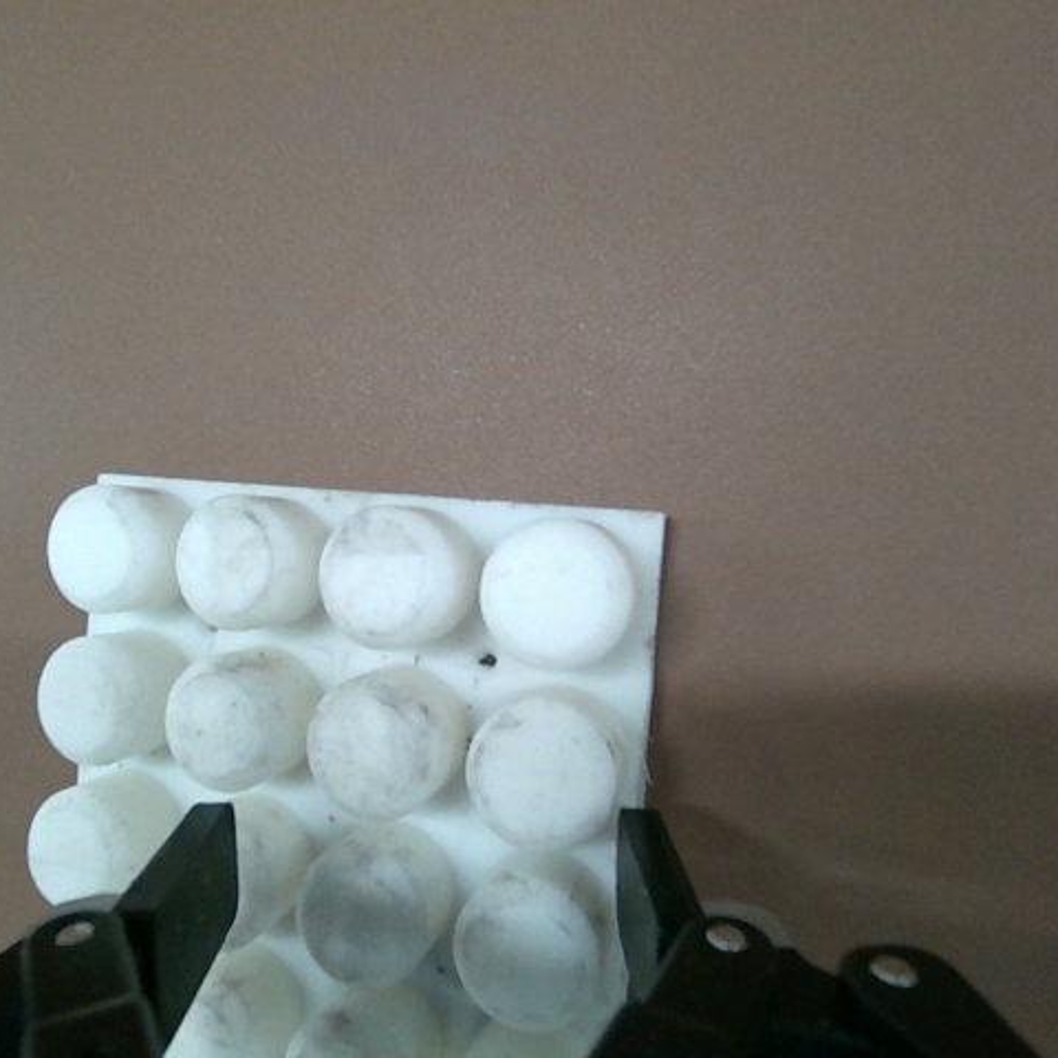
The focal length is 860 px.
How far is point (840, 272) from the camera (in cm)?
15.5
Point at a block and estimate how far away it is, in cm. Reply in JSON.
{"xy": [406, 682], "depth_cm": 15.1}
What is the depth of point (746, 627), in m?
0.16
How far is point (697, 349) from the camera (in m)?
0.16
